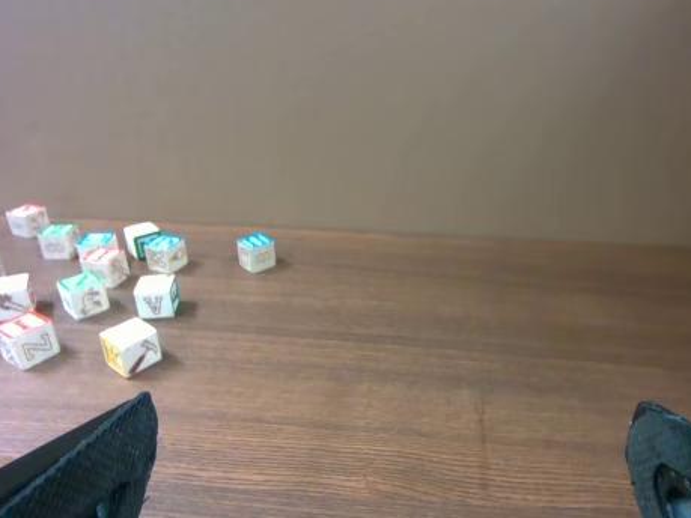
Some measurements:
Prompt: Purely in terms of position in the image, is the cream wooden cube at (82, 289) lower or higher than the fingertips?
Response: The cream wooden cube at (82, 289) is higher in the image.

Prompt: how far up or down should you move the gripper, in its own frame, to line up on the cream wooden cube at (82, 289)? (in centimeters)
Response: You'd move 14.5 centimeters down.

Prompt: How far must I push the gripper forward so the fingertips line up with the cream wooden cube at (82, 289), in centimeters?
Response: About 30.4 centimeters, forward only.

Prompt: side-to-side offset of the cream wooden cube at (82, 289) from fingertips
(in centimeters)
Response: My estimate is 28.0 centimeters left.

